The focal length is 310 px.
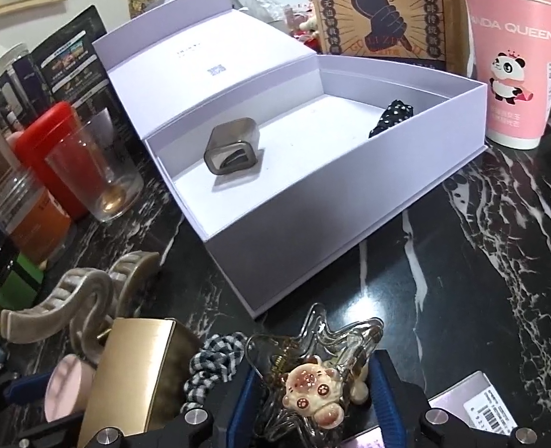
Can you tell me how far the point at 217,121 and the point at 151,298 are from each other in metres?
0.201

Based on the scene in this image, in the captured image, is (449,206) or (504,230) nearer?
(504,230)

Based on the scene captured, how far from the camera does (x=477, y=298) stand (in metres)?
0.124

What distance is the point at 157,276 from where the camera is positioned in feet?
0.714

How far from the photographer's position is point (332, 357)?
9.7cm

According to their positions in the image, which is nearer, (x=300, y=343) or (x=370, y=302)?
(x=300, y=343)

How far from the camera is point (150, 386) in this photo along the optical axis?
0.109m

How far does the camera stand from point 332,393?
8.1 cm

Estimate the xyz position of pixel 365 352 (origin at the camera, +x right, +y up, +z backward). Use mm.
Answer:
(32, -45, -99)

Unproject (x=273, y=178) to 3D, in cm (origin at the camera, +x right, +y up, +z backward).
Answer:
(-0.2, 3.7, -25.0)

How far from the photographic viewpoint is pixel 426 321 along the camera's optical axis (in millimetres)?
126

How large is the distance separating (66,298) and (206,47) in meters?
0.347

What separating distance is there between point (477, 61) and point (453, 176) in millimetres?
106

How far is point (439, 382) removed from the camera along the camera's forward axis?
0.104m

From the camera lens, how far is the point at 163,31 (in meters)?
0.391

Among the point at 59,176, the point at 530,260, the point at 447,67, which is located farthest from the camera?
the point at 59,176

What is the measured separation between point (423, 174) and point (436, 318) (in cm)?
9.4

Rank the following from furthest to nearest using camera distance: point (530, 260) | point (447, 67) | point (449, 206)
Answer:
1. point (447, 67)
2. point (449, 206)
3. point (530, 260)

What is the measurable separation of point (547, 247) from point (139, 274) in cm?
26.0

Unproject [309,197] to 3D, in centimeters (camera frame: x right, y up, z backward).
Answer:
(1.6, 1.2, -14.3)

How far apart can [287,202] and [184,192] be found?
6.99 inches

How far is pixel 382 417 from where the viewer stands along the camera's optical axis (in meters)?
0.076

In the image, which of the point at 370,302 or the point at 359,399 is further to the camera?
the point at 370,302
